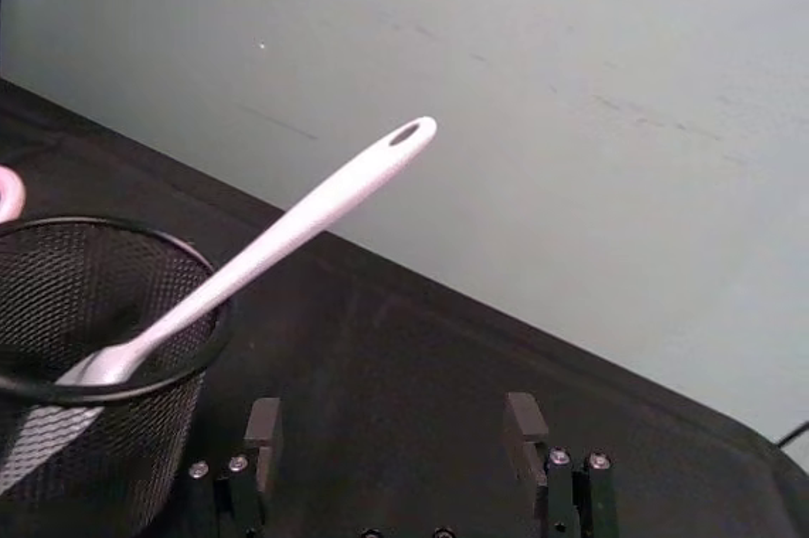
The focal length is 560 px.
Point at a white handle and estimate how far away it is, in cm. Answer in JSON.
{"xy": [366, 173], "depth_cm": 17.7}
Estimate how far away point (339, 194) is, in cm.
17.8
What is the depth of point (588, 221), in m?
0.70
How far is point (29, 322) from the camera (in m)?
0.21
